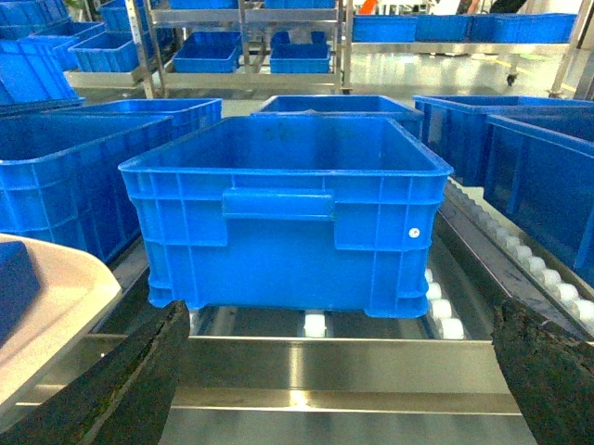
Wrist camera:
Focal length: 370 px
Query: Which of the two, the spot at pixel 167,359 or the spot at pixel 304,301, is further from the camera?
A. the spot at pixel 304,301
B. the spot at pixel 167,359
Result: A. the spot at pixel 304,301
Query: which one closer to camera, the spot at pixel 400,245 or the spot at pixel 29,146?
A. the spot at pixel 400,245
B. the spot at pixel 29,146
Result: A. the spot at pixel 400,245
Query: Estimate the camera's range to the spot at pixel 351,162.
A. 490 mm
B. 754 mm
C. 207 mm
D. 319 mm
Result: B. 754 mm
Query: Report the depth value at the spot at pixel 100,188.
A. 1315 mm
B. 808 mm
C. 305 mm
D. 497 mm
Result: D. 497 mm
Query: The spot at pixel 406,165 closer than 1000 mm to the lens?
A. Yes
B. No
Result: A. Yes
